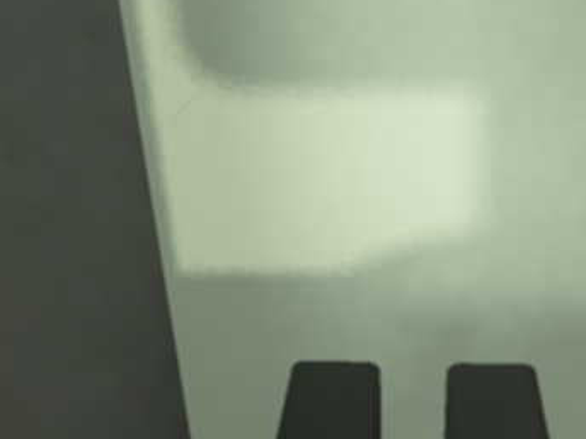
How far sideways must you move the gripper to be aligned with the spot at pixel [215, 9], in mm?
Maybe 24 mm to the left.
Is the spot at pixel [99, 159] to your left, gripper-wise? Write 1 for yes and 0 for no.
1
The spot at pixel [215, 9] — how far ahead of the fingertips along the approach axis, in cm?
Roughly 2.9 cm ahead of the tips.
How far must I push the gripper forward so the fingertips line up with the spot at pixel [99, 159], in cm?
1.2 cm from the fingertips.
